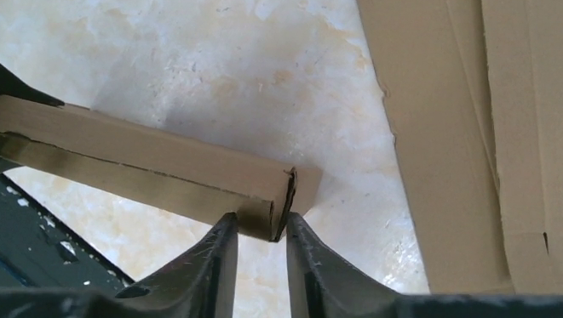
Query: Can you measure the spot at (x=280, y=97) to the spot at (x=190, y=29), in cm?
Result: About 9.4 cm, straight-line.
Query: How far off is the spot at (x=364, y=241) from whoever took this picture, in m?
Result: Looks like 0.273 m.
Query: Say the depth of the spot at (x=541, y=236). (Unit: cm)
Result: The depth is 24.2 cm.
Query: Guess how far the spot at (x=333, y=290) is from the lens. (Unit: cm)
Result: About 7.4 cm.
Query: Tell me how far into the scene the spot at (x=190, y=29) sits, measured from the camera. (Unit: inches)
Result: I'd say 11.7 in.
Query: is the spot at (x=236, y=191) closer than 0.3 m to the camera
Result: yes
